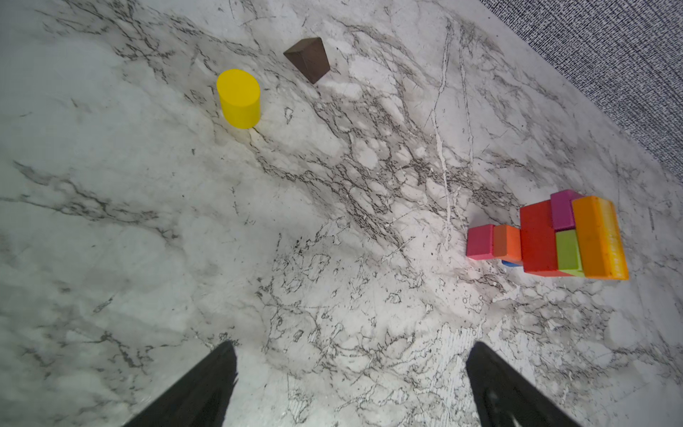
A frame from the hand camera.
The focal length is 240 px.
1. To group a napkin with the yellow cylinder located at (239, 98), which side of the photo, left or right, should it be placed on?
left
2. Which direction of camera yaw, left or right, would take the yellow cylinder located at (239, 98) farther from the middle of the image?
right
3. If this picture were projected onto a screen, which side would the tower be on for the audience in front: right or left?
right
4. If someone wants to set a spoon beside the tower on the same side as the gripper, which side, left or right, in the camera's view should they use?
left
5. When a scanner sweeps this picture from top to bottom, does it reach the tower later than the yellow cylinder located at (239, 98)?
yes
